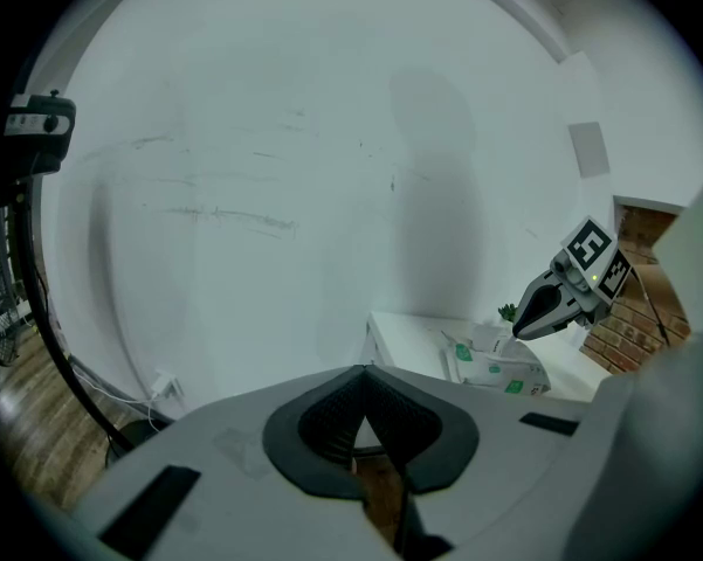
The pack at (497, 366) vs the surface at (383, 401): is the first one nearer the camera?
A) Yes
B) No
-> B)
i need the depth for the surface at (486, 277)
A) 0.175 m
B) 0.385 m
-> B)
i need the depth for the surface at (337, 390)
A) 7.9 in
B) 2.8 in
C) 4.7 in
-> B)
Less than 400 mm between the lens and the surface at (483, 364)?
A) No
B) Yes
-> B)
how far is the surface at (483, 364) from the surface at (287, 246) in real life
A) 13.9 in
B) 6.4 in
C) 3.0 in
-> A)
